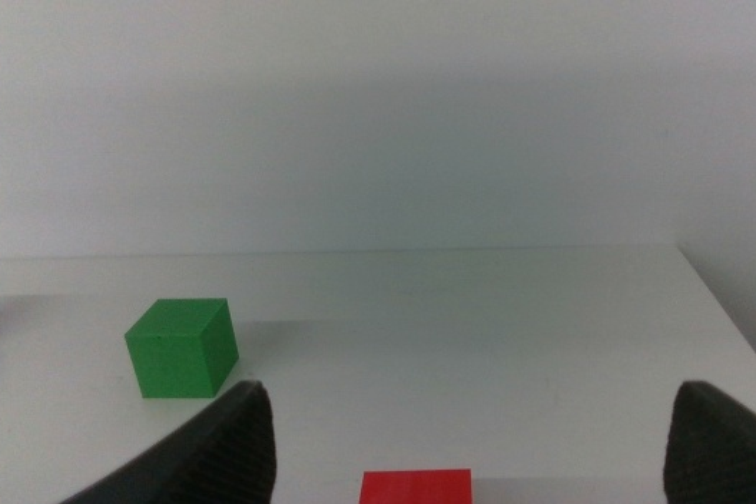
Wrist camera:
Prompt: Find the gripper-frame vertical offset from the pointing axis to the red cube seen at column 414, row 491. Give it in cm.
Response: down 12.9

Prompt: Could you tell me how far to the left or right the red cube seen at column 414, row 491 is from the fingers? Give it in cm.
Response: left 1.7

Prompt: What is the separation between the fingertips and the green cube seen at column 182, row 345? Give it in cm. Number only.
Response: 35.9

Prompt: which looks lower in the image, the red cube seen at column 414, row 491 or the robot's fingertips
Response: the red cube seen at column 414, row 491

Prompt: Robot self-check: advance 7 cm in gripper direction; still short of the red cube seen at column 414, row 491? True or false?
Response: true

